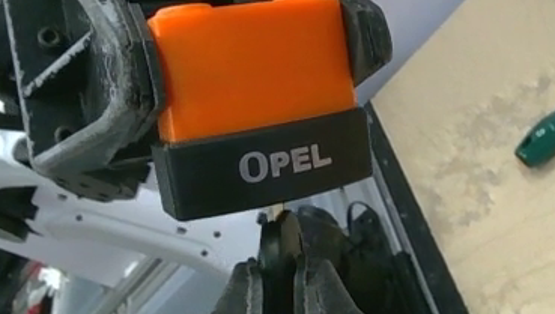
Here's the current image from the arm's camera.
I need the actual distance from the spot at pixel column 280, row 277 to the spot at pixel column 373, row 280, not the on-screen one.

around 50.7 cm

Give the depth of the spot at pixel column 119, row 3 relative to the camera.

around 13.7 cm

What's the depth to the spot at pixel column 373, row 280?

around 60.4 cm

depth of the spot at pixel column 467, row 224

around 58.6 cm

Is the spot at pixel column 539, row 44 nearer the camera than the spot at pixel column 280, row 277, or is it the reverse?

the spot at pixel column 280, row 277

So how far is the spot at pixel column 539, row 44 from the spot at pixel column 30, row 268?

around 144.3 cm

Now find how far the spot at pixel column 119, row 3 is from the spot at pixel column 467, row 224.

around 50.2 cm

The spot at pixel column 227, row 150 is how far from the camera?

around 12.9 cm

